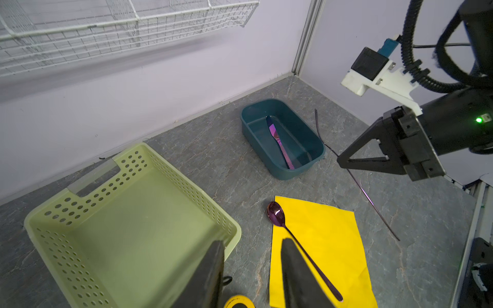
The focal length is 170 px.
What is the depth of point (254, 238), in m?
0.372
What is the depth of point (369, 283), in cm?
34.2
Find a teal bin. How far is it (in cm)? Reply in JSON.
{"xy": [282, 174], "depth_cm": 42.7}
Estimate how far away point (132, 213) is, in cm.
37.2
